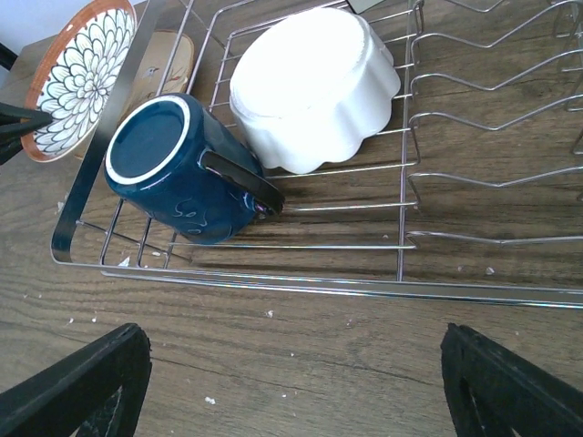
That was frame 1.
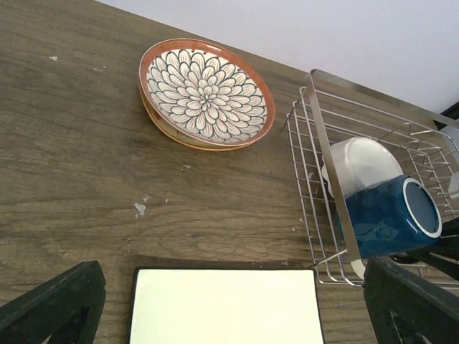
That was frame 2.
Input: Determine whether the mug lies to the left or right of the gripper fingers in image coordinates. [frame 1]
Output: Left.
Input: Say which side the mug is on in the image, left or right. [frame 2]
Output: Right.
